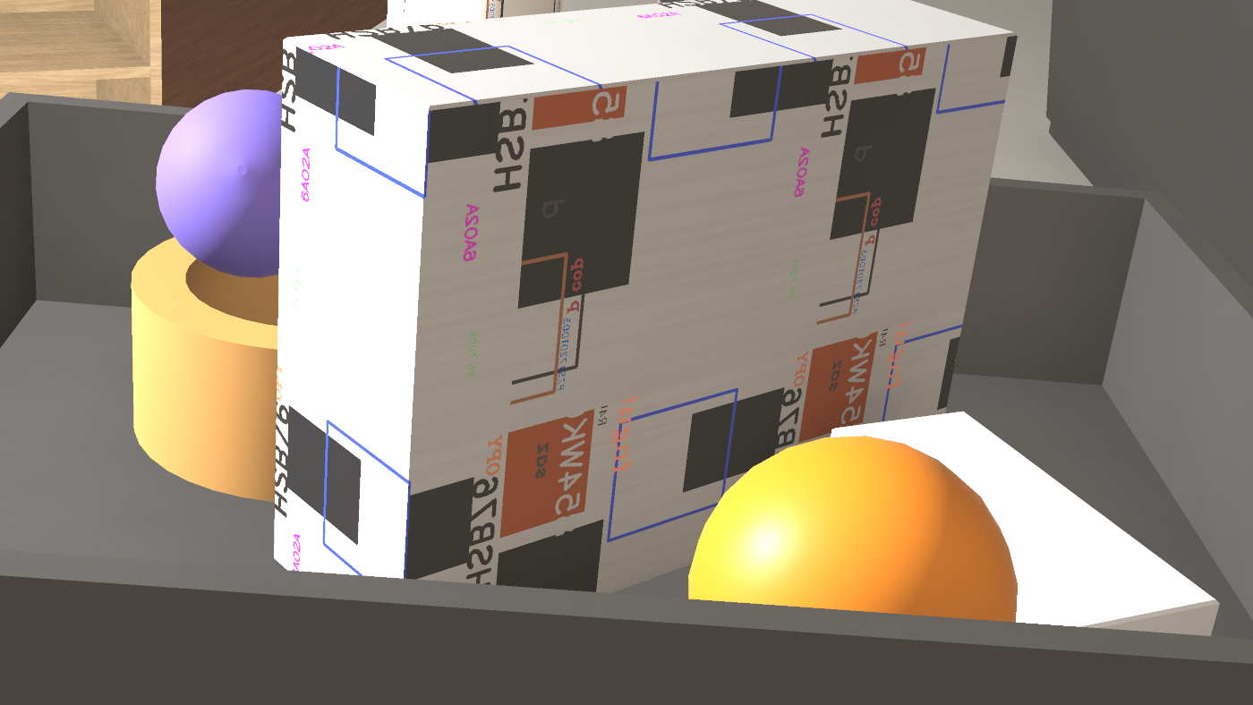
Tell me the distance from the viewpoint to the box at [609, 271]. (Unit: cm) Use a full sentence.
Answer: The z-distance from the camera to the box at [609, 271] is 42.4 cm.
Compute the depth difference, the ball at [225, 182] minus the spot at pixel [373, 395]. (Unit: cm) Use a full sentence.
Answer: The additional distance from the camera to the ball at [225, 182], beyond the spot at pixel [373, 395], is 8.8 cm.
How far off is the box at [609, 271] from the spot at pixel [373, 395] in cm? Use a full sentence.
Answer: The 3D distance between the spot at pixel [373, 395] and the box at [609, 271] comes to 6.5 cm.
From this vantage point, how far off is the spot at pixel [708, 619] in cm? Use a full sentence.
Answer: The distance between the lens and the spot at pixel [708, 619] is 33.1 cm.
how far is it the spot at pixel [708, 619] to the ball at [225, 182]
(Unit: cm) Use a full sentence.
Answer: Taking depth into account, the spot at pixel [708, 619] and the ball at [225, 182] are 23.6 cm apart.
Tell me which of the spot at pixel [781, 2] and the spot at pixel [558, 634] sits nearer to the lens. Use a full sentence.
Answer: The nearer to the camera, of the spot at pixel [781, 2] and the spot at pixel [558, 634], is the spot at pixel [558, 634].
